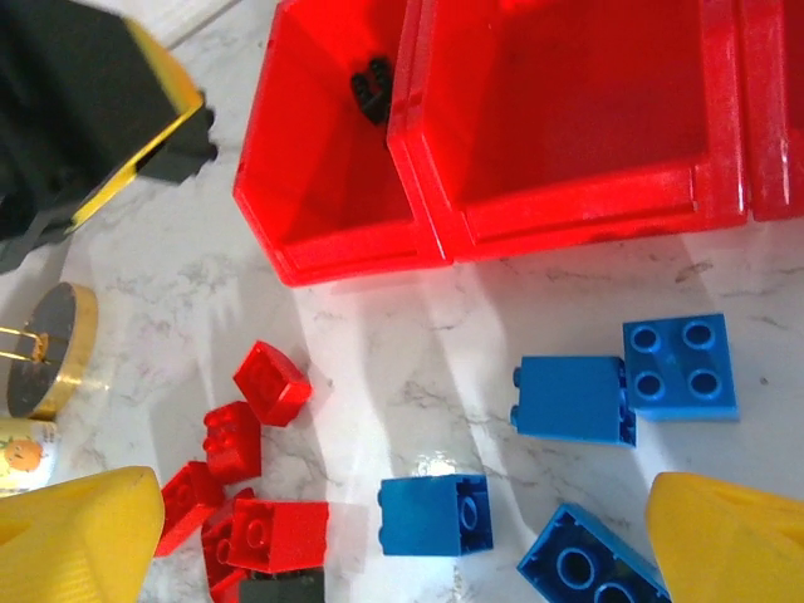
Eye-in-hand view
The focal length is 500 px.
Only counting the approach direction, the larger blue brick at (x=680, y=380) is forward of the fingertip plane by 7 centimeters.
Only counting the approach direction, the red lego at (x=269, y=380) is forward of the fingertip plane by 19 centimeters.
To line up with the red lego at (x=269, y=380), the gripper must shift left.
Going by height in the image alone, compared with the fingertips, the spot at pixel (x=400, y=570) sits lower.
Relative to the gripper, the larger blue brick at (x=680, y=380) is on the right.
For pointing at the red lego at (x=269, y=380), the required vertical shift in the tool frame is down.
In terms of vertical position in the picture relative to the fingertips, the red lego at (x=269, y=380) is further up.
